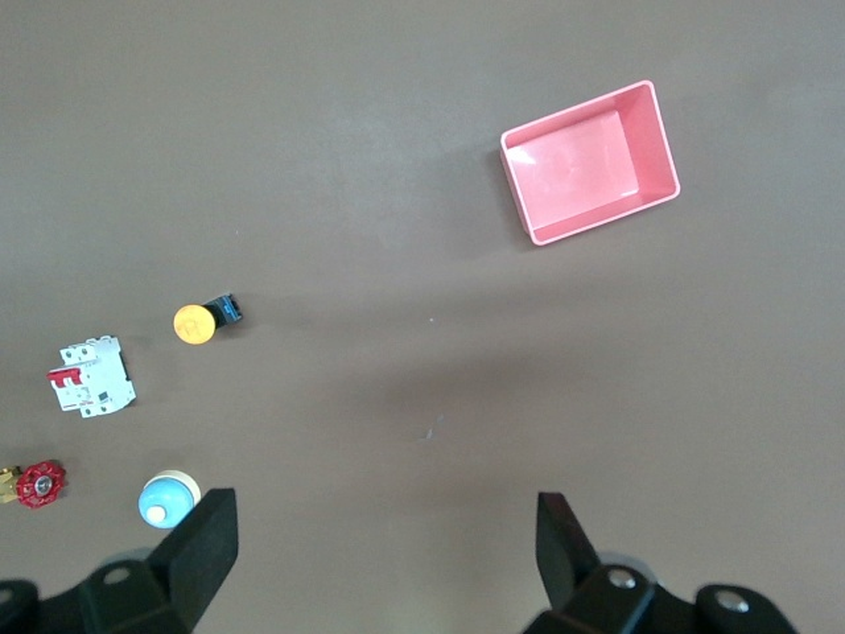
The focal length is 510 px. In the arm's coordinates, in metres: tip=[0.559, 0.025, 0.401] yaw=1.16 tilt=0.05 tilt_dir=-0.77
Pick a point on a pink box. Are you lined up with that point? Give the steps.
Pink box: at (605, 215)
Going straight down, the gripper lands at: (418, 314)
Error right in the image ≈ 0.190 m
Error up in the image ≈ 0.102 m
Image right, in the arm's axes = (cos(yaw), sin(yaw)) = (cos(1.16), sin(1.16)) = (0.399, 0.917)
Image up, in the arm's axes = (-sin(yaw), cos(yaw)) = (-0.917, 0.399)
Move = error right * image right + error up * image up = 0.190 * (0.399, 0.917) + 0.102 * (-0.917, 0.399) = (-0.018, 0.215) m
Target = tip + move = (0.559, 0.025) + (-0.018, 0.215) = (0.541, 0.240) m
Distance to move = sqrt((-0.018)^2 + 0.215^2) = 0.216 m
Lined up (within 0.02 m)? 0.216 >= 0.02, so no
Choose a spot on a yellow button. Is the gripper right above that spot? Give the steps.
Yellow button: at (196, 324)
Going straight down, the gripper lands at: (418, 314)
Error right in the image ≈ -0.212 m
Error up in the image ≈ 0.005 m
Image right, in the arm's axes = (cos(yaw), sin(yaw)) = (cos(1.16), sin(1.16)) = (0.399, 0.917)
Image up, in the arm's axes = (-sin(yaw), cos(yaw)) = (-0.917, 0.399)
Move = error right * image right + error up * image up = -0.212 * (0.399, 0.917) + 0.005 * (-0.917, 0.399) = (-0.089, -0.192) m
Target = tip + move = (0.559, 0.025) + (-0.089, -0.192) = (0.470, -0.167) m
Distance to move = sqrt((-0.089)^2 + (-0.192)^2) = 0.212 m
Lined up (within 0.02 m)? 0.212 >= 0.02, so no
